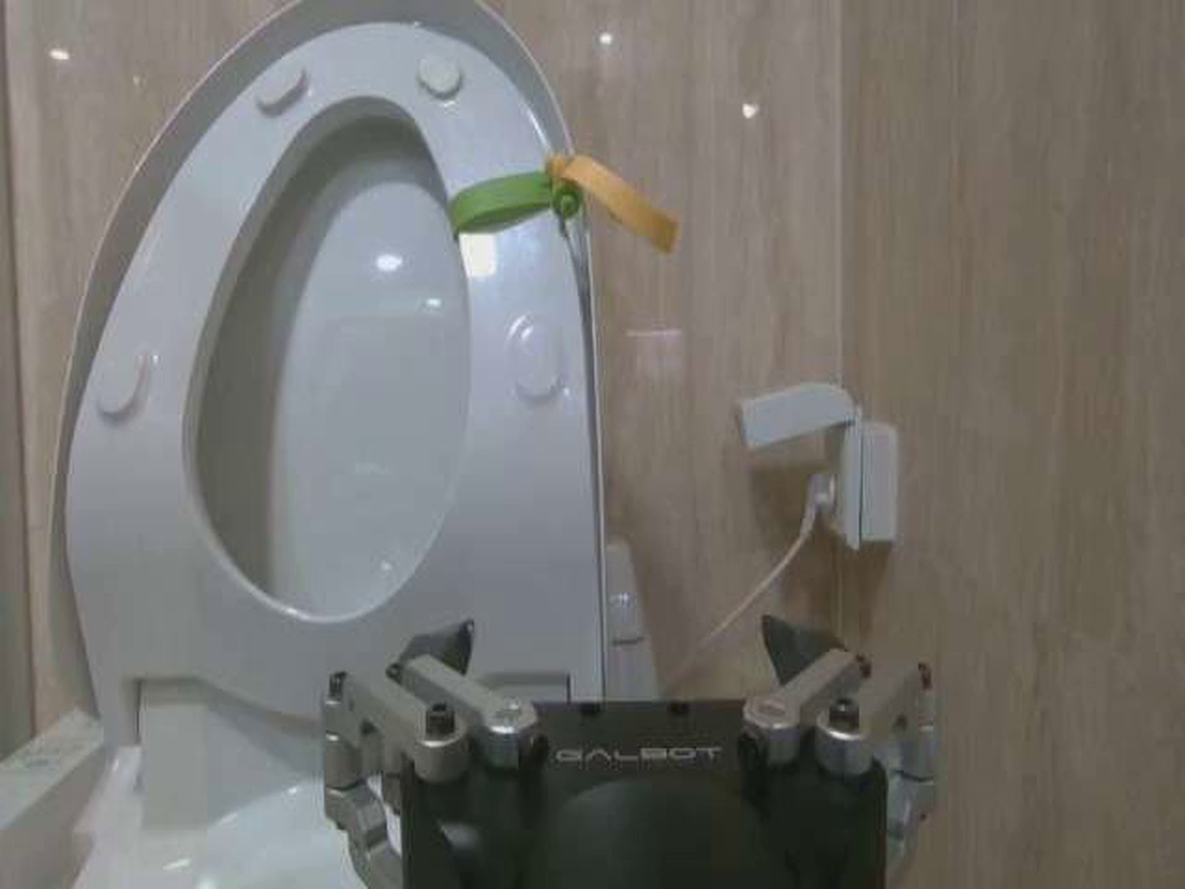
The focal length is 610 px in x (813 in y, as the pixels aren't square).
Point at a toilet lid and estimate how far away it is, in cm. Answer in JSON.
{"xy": [326, 458], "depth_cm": 49.4}
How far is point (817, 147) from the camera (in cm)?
76.3
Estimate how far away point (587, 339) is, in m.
0.42
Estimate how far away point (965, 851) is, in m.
0.51
